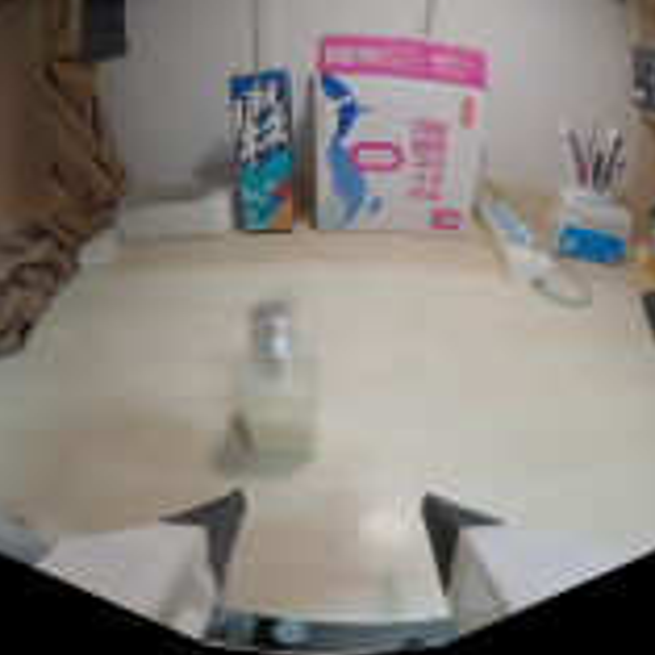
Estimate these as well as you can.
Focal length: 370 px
The white box located at (x=177, y=210) and the light wooden desk located at (x=486, y=385) sit about 46.0 centimetres from each other.
From where the picture was taken, the light wooden desk located at (x=486, y=385) is about 29.0 centimetres away.
Measured in 3D, the distance from the blue carton located at (x=264, y=152) to the power strip located at (x=523, y=239) is 36.5 centimetres.
